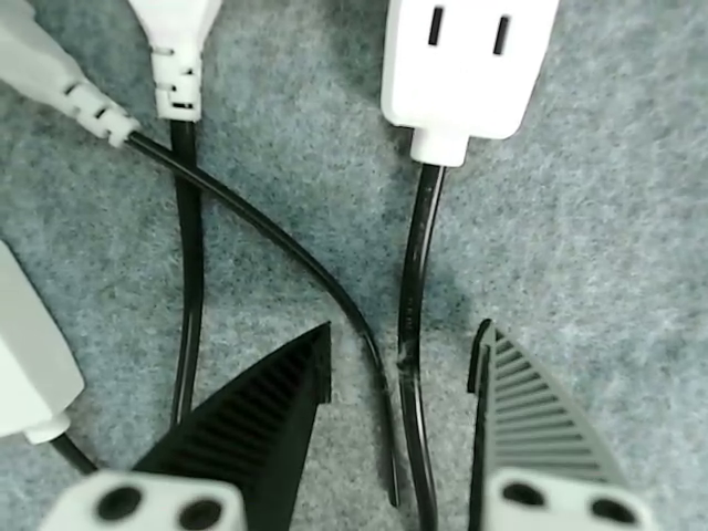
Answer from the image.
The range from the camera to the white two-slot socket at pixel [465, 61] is 95 millimeters.
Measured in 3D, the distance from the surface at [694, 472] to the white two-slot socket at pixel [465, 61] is 126 millimeters.
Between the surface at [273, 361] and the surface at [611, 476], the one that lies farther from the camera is the surface at [273, 361].
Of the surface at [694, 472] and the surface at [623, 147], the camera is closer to the surface at [623, 147].
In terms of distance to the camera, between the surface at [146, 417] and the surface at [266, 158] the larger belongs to the surface at [146, 417].
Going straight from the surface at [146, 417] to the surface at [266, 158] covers 86 millimeters.
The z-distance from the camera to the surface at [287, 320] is 136 millimeters.
